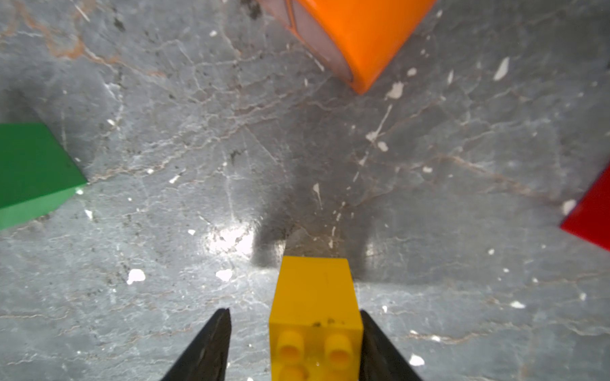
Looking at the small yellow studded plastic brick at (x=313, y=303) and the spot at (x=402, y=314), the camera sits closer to the small yellow studded plastic brick at (x=313, y=303).
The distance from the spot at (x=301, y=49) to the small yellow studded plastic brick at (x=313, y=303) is 9.1cm.
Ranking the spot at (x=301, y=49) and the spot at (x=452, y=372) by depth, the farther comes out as the spot at (x=452, y=372).
